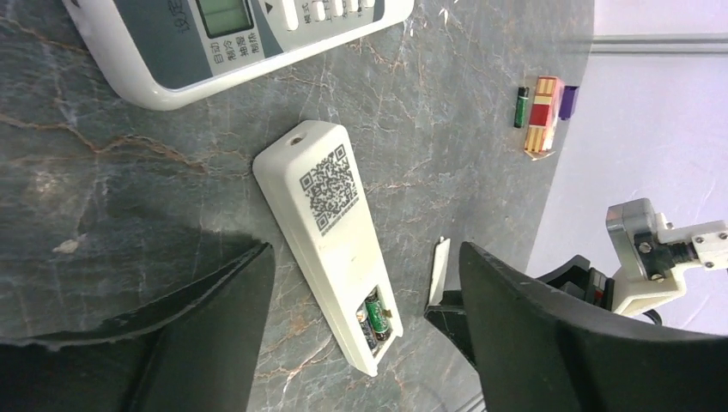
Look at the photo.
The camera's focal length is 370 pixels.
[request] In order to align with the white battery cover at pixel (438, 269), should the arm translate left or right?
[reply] right
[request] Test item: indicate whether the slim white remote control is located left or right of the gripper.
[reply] left
